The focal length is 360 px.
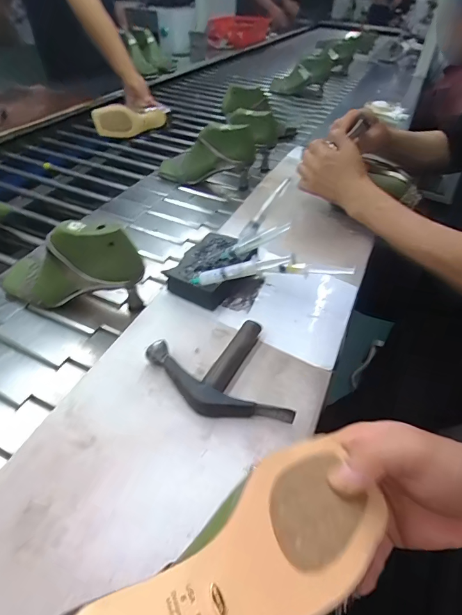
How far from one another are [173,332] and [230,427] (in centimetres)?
14.1

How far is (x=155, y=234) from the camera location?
713 mm

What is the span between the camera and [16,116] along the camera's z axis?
3.513 feet

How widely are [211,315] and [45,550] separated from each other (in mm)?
290

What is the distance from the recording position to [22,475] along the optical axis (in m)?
0.320

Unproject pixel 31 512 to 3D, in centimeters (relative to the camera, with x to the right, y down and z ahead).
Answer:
(-16.6, 17.0, 30.2)

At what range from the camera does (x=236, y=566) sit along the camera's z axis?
18.9cm

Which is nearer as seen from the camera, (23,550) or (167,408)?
(23,550)

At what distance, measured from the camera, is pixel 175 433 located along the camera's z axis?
1.186ft

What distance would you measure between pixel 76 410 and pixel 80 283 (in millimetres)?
190

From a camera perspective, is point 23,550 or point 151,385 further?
point 151,385

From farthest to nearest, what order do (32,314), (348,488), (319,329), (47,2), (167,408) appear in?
1. (47,2)
2. (32,314)
3. (319,329)
4. (167,408)
5. (348,488)

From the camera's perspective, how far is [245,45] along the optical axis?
235.0cm

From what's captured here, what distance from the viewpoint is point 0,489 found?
12.27 inches

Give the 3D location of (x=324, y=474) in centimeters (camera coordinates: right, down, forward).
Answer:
(6.4, 11.3, 24.7)

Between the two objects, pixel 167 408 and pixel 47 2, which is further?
pixel 47 2

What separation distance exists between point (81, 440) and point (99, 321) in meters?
0.232

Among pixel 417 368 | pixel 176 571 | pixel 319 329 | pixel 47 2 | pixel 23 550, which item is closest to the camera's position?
pixel 176 571

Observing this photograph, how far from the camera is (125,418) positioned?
37.2cm

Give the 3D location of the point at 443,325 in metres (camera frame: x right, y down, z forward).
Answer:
(0.407, 0.035, 0.696)

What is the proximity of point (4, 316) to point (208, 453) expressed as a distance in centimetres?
38.8

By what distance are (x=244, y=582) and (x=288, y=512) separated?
0.044 metres

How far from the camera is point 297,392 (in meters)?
0.406
